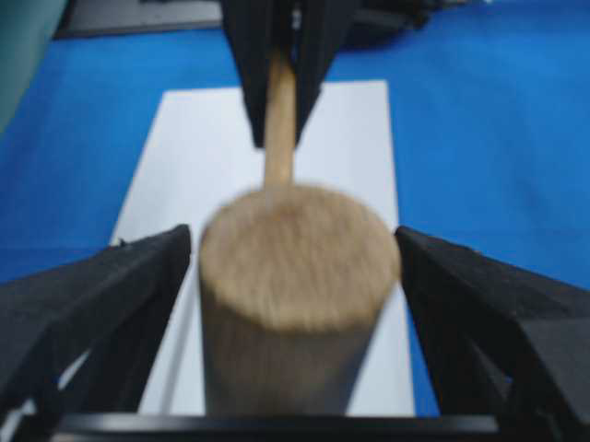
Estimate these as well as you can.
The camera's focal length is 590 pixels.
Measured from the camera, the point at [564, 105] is 53.2cm away.
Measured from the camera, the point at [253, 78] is 19.1cm away.
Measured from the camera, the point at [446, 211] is 45.8cm away.
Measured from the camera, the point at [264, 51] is 18.7cm away.
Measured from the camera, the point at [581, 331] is 8.9cm away.
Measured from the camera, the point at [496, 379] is 12.6cm away.
